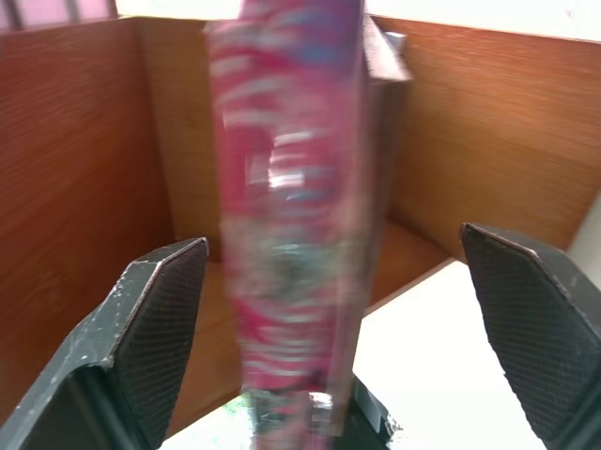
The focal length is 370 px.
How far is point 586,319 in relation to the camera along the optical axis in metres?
0.061

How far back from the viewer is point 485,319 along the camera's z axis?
9.6 cm

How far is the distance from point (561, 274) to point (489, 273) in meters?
0.021

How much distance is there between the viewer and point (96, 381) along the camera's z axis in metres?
0.059

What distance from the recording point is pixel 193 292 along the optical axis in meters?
0.095

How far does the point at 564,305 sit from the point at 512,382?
2.8 centimetres

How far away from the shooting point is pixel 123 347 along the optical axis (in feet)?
0.201

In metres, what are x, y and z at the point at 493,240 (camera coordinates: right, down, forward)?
(0.045, 0.003, 0.087)

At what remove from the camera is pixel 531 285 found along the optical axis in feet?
0.240

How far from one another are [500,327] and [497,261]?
0.055 feet

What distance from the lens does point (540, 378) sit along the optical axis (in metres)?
0.074

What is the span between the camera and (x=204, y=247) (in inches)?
4.13

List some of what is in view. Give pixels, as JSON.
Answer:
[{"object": "book", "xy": [290, 215]}]

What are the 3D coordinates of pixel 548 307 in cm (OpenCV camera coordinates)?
(4.7, 1.5, 6.9)
